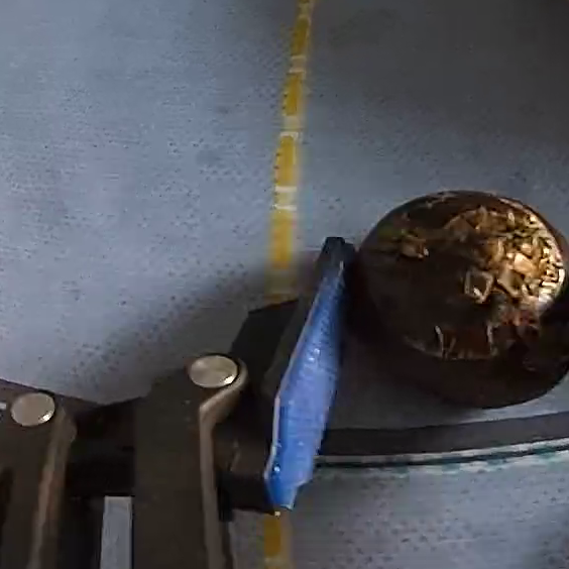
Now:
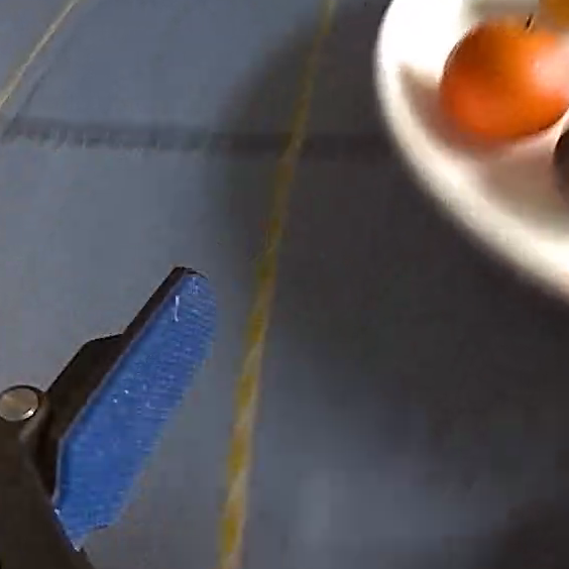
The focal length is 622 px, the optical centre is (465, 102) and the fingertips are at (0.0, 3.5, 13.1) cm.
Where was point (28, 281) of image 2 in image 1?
[22, 72]
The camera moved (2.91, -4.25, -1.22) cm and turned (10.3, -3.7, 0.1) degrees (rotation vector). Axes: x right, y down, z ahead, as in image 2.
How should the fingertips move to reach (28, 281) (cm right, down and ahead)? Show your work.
Match in image 1: (22, 72)
Lens distortion: too large to triangulate
Depth ≈ 17.0 cm
Right of the camera ≈ -15.1 cm
Down from the camera ≈ 6.2 cm
Offset = (right, down, depth) - fingertips = (-15.1, 6.2, 17.0) - (0.0, 3.5, 13.1) = (-15.1, 2.7, 3.9) cm
Between the fingers? no
